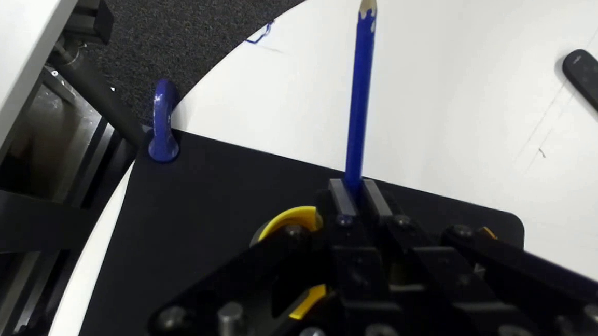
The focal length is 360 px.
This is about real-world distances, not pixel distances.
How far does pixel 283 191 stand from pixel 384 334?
0.304m

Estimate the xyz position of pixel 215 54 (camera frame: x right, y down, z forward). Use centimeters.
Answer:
(-28.4, -38.7, 118.7)

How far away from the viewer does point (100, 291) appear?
0.321 metres

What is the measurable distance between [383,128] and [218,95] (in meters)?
0.190

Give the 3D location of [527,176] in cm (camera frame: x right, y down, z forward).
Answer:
(27.1, 0.9, 43.5)

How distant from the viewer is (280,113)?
1.281 feet

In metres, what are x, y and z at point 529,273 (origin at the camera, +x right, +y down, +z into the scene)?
(0.064, 0.029, 0.103)

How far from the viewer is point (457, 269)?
3.76 inches

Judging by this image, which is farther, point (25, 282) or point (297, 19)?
point (25, 282)

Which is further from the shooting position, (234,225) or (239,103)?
(239,103)

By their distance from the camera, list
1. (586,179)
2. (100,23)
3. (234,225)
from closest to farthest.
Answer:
(234,225) → (100,23) → (586,179)

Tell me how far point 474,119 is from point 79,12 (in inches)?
18.99

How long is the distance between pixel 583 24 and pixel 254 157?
0.488 m

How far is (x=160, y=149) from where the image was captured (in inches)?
13.66

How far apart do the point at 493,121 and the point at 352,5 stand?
222mm

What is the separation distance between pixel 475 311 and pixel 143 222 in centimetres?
32.3

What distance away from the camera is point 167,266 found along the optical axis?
0.336m

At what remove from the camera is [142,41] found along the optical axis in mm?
1142

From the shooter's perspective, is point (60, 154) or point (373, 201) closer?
point (373, 201)

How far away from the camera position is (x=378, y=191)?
153mm

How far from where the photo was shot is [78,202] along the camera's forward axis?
0.782 metres

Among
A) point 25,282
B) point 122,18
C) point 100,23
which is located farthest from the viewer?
point 122,18

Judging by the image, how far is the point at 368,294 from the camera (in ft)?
0.279
